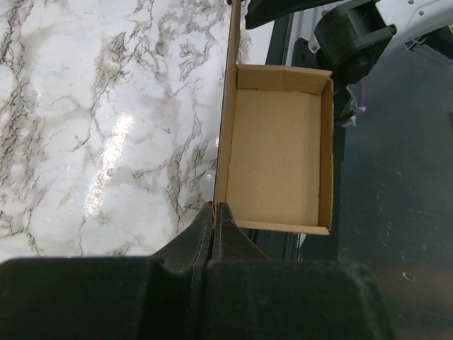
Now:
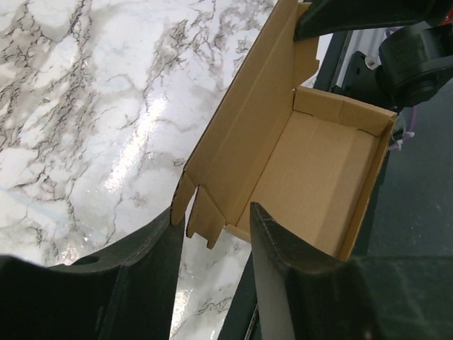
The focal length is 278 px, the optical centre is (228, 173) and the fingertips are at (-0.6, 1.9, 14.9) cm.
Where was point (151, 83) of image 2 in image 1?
[97, 100]
